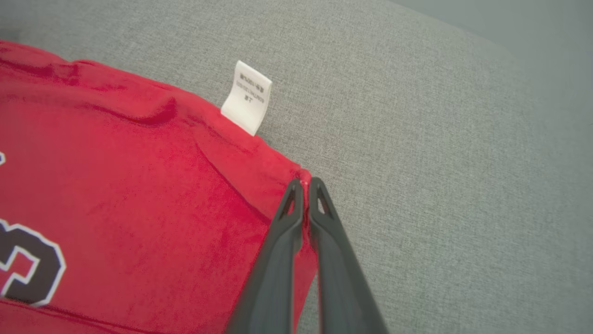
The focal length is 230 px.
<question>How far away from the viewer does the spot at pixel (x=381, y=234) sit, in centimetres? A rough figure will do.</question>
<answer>16 centimetres</answer>
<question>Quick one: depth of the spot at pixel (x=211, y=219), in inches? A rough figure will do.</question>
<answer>6 inches</answer>
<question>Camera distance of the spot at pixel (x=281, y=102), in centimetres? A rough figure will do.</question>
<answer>18 centimetres</answer>
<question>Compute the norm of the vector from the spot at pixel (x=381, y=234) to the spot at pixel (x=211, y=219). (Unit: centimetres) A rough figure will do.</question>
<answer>12 centimetres</answer>
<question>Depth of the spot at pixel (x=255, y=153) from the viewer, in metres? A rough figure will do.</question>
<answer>0.14 metres</answer>
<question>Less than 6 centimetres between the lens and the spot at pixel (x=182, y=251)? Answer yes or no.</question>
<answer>no</answer>
